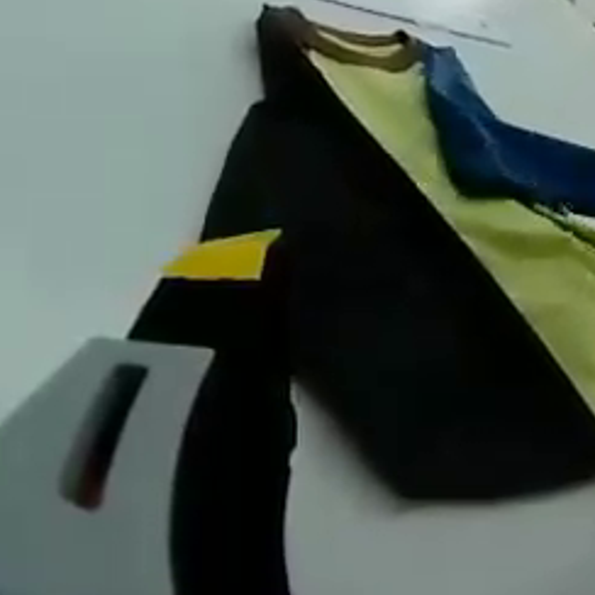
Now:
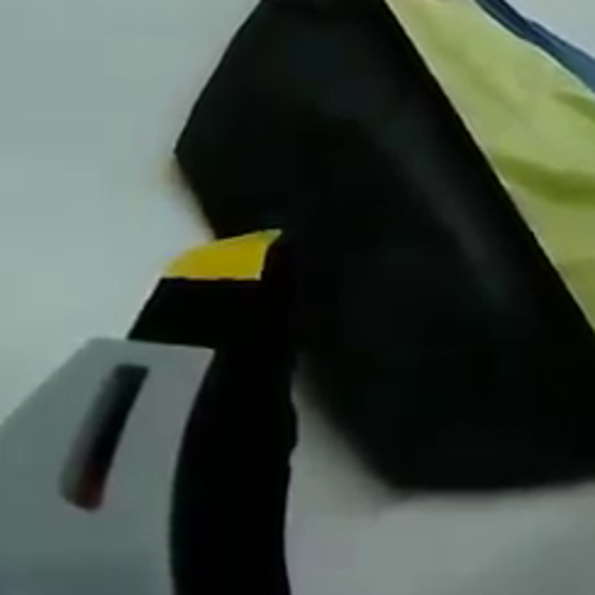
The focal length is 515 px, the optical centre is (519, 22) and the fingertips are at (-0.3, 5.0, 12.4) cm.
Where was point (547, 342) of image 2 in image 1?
[518, 375]
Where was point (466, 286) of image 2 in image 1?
[444, 329]
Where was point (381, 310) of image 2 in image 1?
[371, 352]
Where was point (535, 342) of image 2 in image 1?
[508, 376]
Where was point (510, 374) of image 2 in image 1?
[482, 400]
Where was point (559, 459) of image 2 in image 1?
[538, 472]
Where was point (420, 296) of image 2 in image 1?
[401, 340]
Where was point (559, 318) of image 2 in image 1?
[528, 354]
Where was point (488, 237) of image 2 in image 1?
[459, 289]
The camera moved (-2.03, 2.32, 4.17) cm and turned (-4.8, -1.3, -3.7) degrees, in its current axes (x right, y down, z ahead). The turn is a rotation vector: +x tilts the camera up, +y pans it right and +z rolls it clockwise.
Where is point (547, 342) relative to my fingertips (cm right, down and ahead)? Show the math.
Same point in image 1: (518, 375)
Lens distortion: too large to triangulate
Depth by eye ≈ 17.0 cm
Right of the camera ≈ 1.1 cm
Down from the camera ≈ 12.3 cm
From the fingertips = (right, down, depth) - fingertips = (1.1, 12.3, 17.0) - (-0.3, 5.0, 12.4) = (1.4, 7.3, 4.6) cm
Between the fingers? no
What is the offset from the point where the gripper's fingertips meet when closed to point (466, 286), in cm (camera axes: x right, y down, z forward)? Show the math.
Same point in image 1: (444, 329)
Lens distortion: too large to triangulate
Depth by eye ≈ 17.4 cm
Right of the camera ≈ -2.0 cm
Down from the camera ≈ 9.9 cm
From the fingertips = (right, down, depth) - fingertips = (-2.0, 9.9, 17.4) - (-0.3, 5.0, 12.4) = (-1.7, 4.9, 5.0) cm
Between the fingers? no
